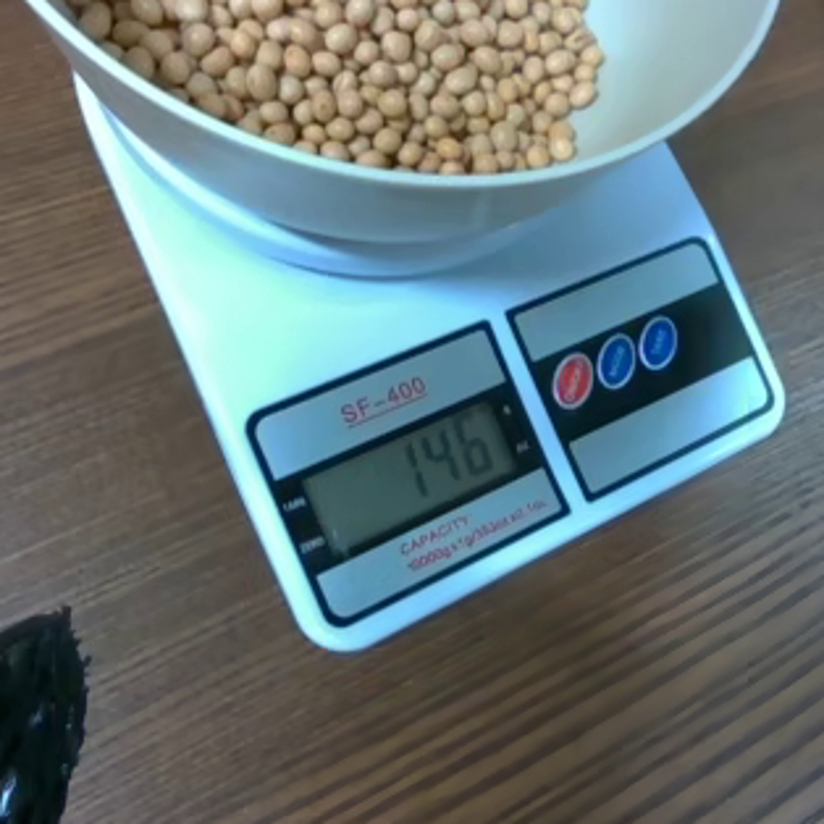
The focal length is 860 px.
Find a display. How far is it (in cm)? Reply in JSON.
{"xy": [410, 478], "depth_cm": 21.5}
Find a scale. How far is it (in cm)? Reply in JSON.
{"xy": [471, 392], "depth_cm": 22.3}
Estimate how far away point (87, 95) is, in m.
0.220
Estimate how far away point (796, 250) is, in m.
0.287
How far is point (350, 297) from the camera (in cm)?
21.8
